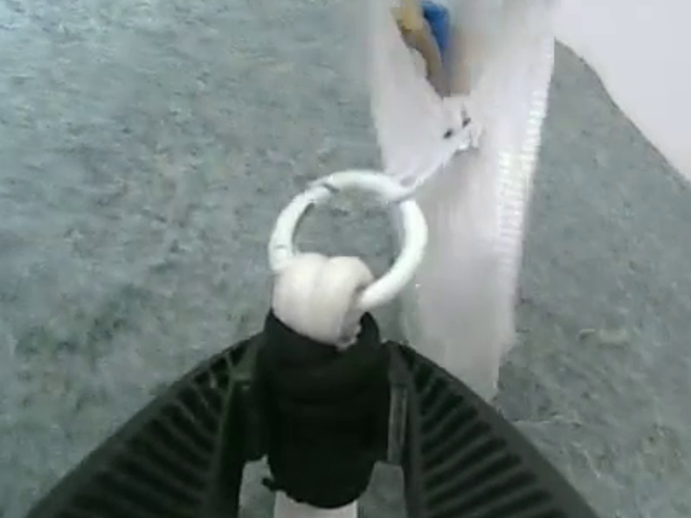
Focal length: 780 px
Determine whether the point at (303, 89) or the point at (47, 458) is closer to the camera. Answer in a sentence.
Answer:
That would be the point at (47, 458).
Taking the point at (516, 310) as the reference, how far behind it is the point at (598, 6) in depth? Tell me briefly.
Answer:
Approximately 162 mm.
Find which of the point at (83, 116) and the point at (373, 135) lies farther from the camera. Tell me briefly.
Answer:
The point at (373, 135).
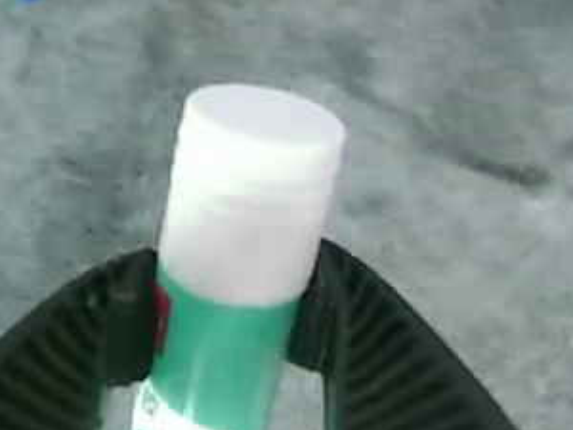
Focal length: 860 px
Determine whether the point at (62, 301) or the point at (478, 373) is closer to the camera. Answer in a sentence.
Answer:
That would be the point at (62, 301).
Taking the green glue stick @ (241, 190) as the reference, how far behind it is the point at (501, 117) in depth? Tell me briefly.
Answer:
Approximately 105 mm.
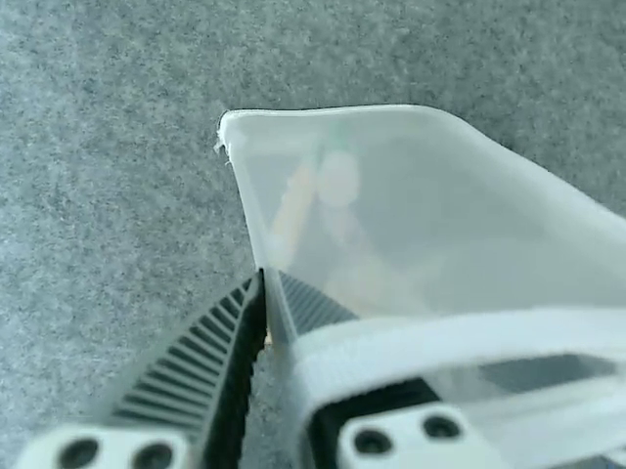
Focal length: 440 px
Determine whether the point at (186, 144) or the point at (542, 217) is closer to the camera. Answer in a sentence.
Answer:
That would be the point at (542, 217).
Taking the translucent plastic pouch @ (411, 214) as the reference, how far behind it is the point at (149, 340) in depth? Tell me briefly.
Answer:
Approximately 54 mm.
